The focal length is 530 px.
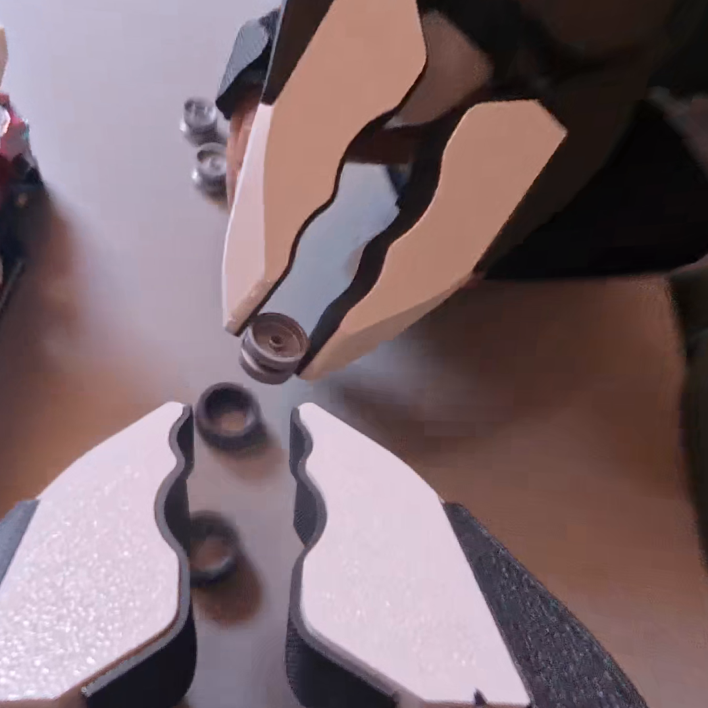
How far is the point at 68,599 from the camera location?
0.06 meters

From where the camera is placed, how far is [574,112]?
164mm

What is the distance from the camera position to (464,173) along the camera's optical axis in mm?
157

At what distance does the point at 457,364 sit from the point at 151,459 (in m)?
0.17

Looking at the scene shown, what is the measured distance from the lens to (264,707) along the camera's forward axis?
142 millimetres

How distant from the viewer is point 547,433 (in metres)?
0.24

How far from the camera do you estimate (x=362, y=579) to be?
76mm

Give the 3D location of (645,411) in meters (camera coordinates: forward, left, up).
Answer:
(0.264, -0.123, -0.030)

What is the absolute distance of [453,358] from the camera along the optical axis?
0.801 feet

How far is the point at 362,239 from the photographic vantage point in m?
0.27

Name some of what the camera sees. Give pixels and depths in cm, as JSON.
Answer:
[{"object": "black tyre", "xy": [227, 424], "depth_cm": 19.0}, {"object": "grey table", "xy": [124, 20], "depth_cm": 29.9}]

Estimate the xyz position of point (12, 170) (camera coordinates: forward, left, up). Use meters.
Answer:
(0.188, 0.127, 0.067)
